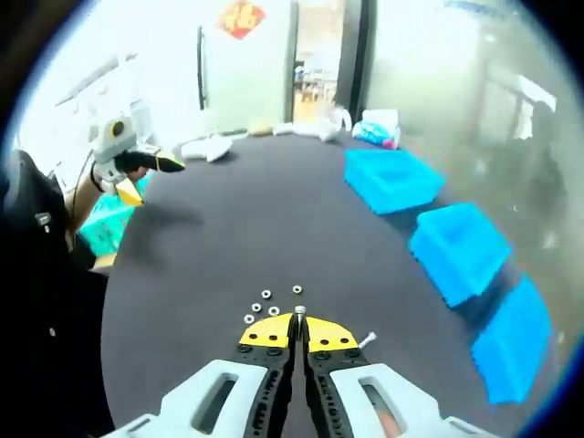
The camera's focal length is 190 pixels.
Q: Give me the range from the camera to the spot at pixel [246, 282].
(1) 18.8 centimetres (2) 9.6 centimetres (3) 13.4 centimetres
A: 1
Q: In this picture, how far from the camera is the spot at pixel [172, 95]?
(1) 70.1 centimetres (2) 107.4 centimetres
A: 2
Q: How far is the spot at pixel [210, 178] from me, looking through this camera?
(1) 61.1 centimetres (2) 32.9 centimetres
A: 2
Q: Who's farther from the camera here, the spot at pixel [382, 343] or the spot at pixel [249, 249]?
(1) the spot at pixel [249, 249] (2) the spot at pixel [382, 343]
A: 1
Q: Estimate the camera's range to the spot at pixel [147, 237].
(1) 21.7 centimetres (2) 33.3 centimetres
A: 1
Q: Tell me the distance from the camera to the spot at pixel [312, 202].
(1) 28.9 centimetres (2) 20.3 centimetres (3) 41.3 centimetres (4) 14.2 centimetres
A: 1
